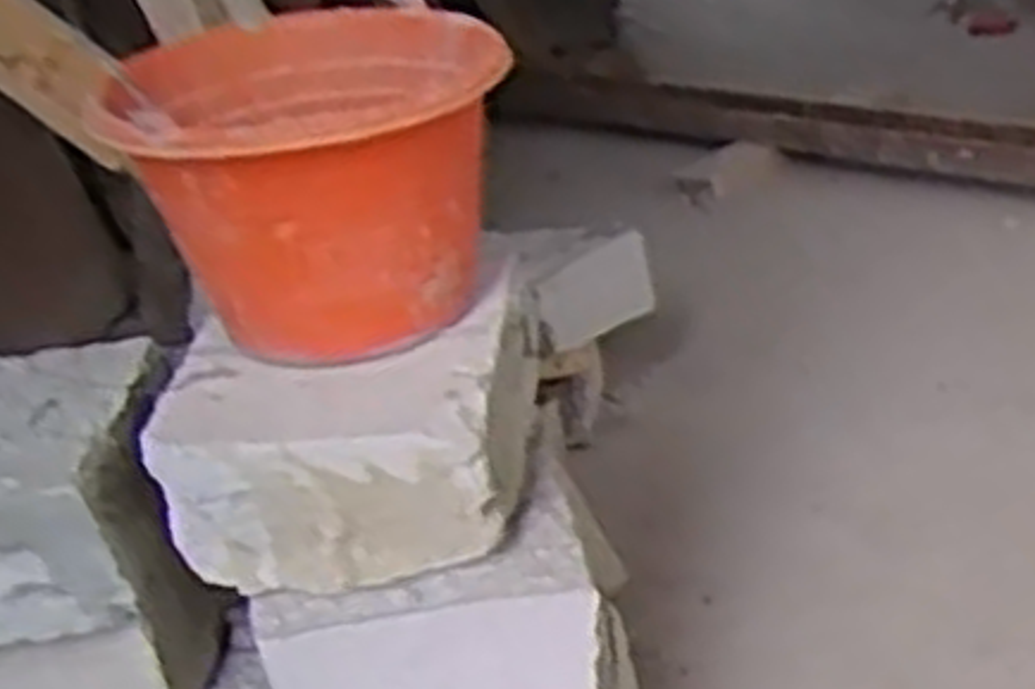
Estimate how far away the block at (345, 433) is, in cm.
97.6
